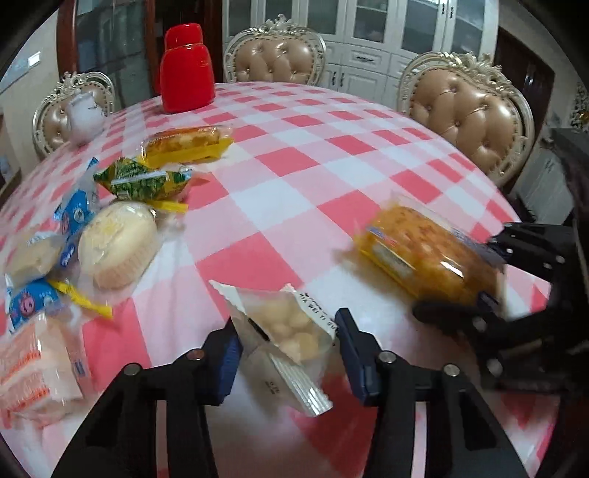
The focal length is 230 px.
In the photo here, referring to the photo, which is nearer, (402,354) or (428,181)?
(402,354)

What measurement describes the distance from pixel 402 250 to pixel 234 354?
0.370 feet

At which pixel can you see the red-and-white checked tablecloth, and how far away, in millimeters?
[295,206], 195 millimeters

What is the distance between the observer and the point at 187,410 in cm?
4.8

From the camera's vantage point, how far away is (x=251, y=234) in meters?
0.17

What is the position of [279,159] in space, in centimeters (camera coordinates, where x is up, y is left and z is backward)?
(10.9, 1.4, -24.7)

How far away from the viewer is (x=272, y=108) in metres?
0.39

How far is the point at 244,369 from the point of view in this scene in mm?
110

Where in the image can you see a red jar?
(188,70)

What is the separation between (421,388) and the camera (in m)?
0.06

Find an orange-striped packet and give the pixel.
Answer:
[33, 368]

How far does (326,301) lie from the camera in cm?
13.9

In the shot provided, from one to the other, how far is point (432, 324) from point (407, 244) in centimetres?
5.7

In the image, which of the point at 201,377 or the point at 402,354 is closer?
the point at 201,377

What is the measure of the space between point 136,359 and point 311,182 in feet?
0.70

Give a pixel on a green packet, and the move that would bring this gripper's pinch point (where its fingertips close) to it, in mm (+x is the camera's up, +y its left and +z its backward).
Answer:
(144, 180), offset (91, 113, -11)

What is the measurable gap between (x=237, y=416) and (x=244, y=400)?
1.0 cm

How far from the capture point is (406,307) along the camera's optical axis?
0.14 meters

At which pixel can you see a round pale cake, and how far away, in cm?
(118, 243), 12.0 cm

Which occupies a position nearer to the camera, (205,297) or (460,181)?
(205,297)

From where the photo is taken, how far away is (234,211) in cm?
18.8

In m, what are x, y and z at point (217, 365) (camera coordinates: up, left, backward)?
(-0.042, 0.027, -0.074)

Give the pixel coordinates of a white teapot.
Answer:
(85, 114)
